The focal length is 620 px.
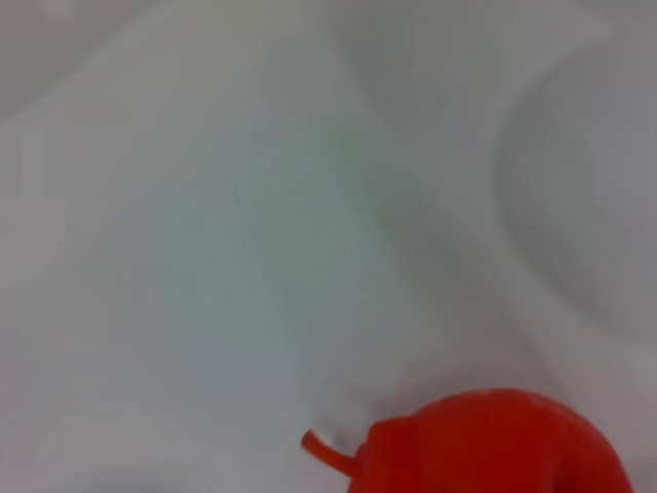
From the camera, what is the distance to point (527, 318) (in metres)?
0.22

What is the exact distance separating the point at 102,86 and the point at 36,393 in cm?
13.2

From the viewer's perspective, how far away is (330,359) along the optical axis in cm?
21.8

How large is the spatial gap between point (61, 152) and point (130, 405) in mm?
112

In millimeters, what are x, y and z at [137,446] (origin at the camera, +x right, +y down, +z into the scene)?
(-67, 67, 211)

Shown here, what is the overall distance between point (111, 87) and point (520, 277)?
7.44 inches

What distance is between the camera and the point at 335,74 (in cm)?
26.6

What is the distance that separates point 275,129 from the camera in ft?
0.84

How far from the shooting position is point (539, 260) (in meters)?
0.23

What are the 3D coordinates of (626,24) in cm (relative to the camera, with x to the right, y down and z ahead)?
(12.2, -9.4, 26.2)

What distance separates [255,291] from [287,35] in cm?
12.0

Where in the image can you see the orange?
(493, 447)

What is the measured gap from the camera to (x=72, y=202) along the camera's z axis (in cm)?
25.1

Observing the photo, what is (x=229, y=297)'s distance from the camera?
9.05 inches

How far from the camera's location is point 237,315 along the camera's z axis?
0.23 meters
